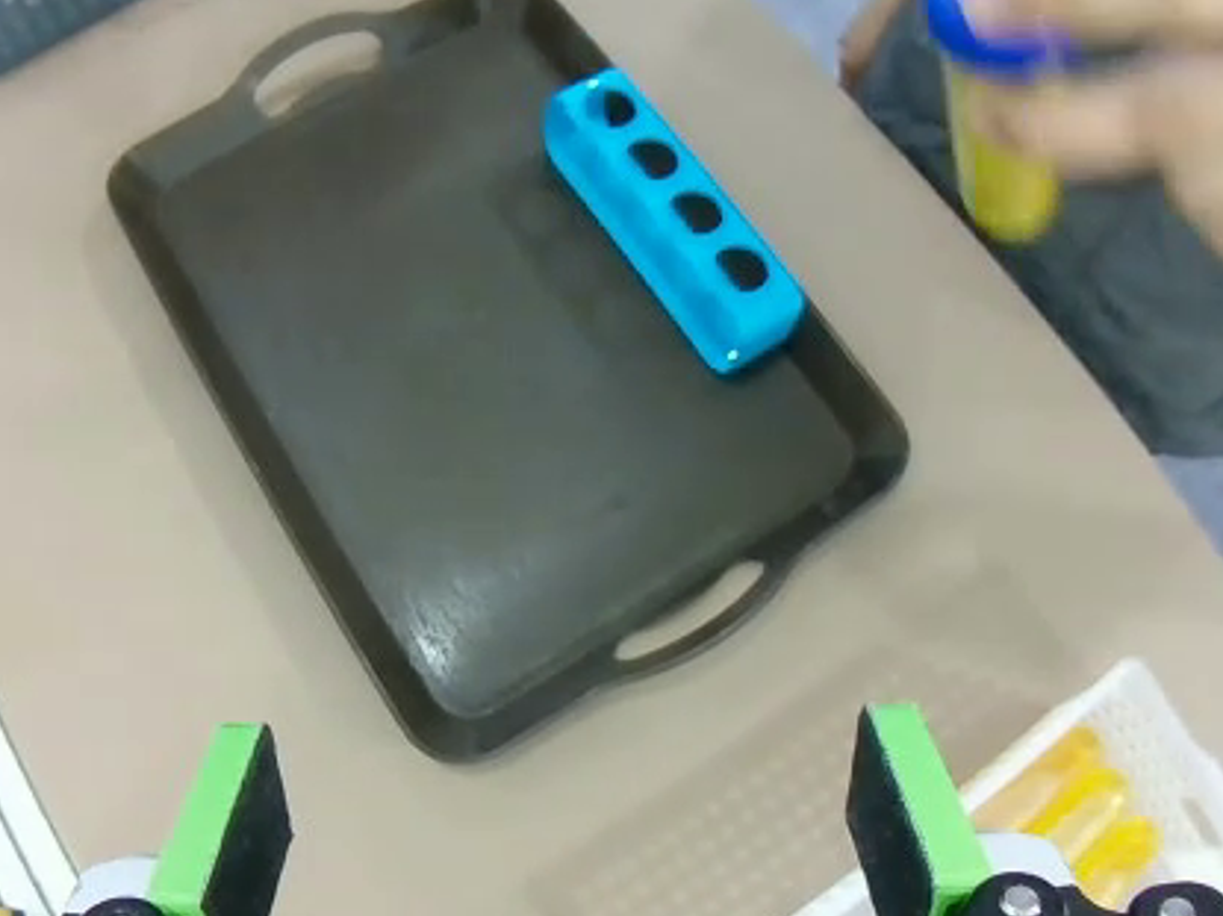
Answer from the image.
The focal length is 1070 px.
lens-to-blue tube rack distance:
53.9 centimetres
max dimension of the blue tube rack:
17.7 centimetres
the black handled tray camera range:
53.6 centimetres
